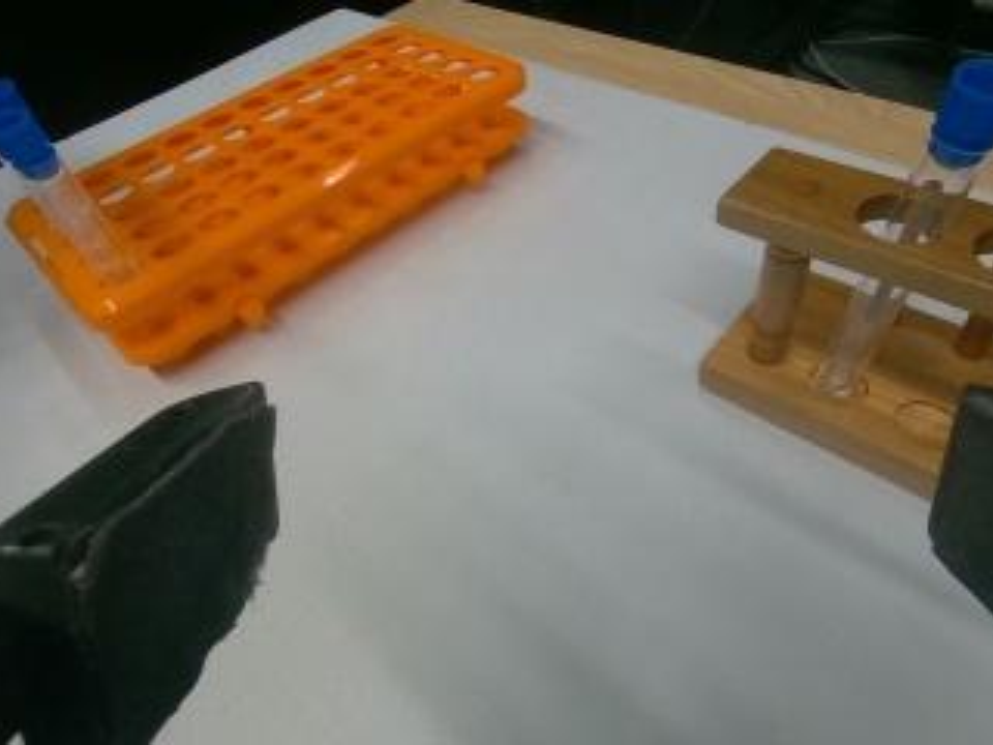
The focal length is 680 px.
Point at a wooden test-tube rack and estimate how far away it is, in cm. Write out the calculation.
Location: (805, 200)
Edge pixels: (918, 491), (983, 203)
Size in the image = sqrt((983 - 918)^2 + (491 - 203)^2) = 295 px
Real size ≈ 9.0 cm
Depth = focal length * real size / size in the image = 680 * 9.0 / 295 = 20.7 cm
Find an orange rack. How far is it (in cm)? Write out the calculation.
Location: (262, 187)
Edge pixels: (67, 296), (523, 77)
Size in the image = sqrt((523 - 67)^2 + (296 - 77)^2) = 506 px
Real size ≈ 23.6 cm
Depth = focal length * real size / size in the image = 680 * 23.6 / 506 = 31.7 cm
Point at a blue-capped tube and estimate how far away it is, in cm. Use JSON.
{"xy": [988, 91], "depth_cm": 14.5}
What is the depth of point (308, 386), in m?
0.28
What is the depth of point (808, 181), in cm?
19.5
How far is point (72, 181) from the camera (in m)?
0.24
